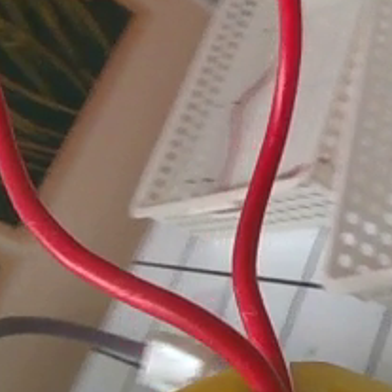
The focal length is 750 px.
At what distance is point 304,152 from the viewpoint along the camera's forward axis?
2.201ft

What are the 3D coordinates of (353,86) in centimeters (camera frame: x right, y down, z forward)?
(11.1, -7.8, 51.9)

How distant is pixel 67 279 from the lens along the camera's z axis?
35.27 inches

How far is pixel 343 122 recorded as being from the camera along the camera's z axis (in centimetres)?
52.4

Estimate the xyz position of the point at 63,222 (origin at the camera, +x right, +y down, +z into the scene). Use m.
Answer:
(-0.152, 0.029, 0.897)

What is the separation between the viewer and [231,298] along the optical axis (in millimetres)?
655

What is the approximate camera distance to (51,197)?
0.892 meters

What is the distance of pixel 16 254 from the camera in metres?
0.869

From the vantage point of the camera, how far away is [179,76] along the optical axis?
980mm

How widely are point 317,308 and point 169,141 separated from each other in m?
0.253

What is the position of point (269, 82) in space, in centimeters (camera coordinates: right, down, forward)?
(8.0, -12.2, 79.2)

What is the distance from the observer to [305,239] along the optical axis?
2.000 feet

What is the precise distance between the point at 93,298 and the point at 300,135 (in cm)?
35.4

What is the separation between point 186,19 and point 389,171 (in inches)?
21.84

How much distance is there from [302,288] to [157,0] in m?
0.518

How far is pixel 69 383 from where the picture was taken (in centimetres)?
88.5

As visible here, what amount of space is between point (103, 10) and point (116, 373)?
44.0 cm

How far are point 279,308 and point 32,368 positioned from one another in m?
0.380
